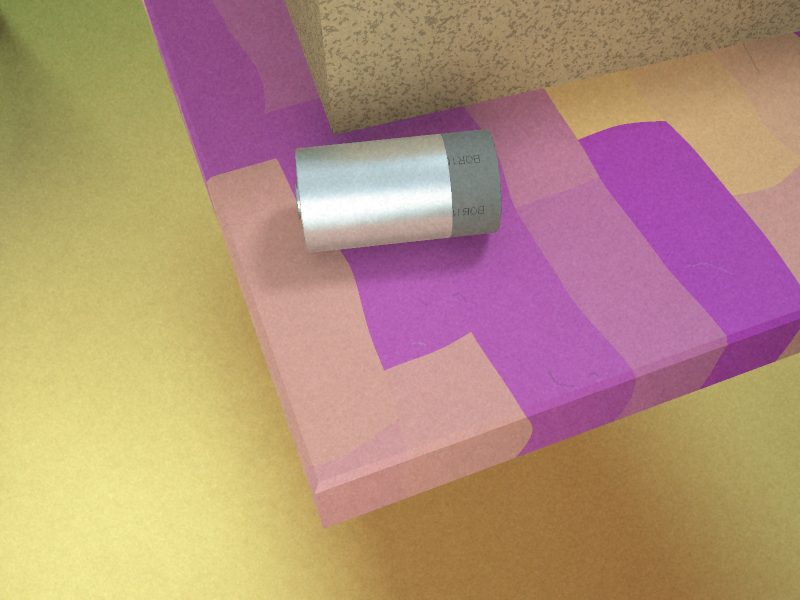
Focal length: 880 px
Distance of the battery at (398, 190) from camera < 20 cm?
no
what is distance of the spot at (726, 279) to the camera
(Unit: cm) Tell me briefly.
27.6 cm from the camera.
For the spot at (110, 112) and the spot at (65, 564), whose distance to the camera is larger? Answer in a sentence.
That would be the spot at (110, 112).
How far into the scene is the spot at (289, 141), counting from the camera (cm)? Tell me briefly.
31.6 cm.
Report the depth value at the spot at (399, 84). (Unit: cm) Tell me briefly.
Depth: 30.7 cm.
In the actual world, the battery at (398, 190) is how far from the spot at (289, 141) (cm)? Tell me briefly.
Around 7.1 cm.
what is distance between the spot at (726, 279) and the spot at (551, 71)
(Unit: cm) Answer in a sentence.
I get 10.3 cm.
